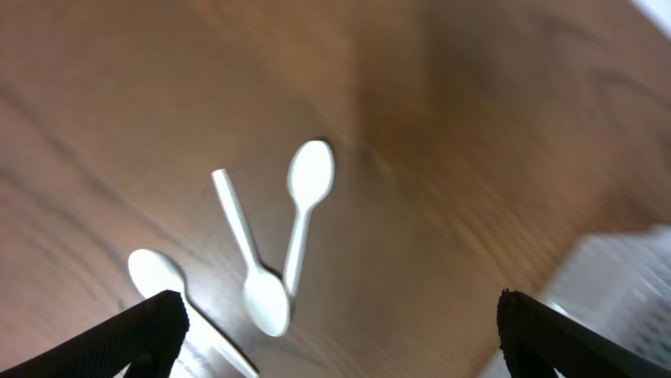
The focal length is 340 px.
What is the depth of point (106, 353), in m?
0.066
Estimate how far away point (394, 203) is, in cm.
35.3
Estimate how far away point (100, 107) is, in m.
0.330
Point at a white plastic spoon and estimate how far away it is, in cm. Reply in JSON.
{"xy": [312, 167], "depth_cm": 33.8}
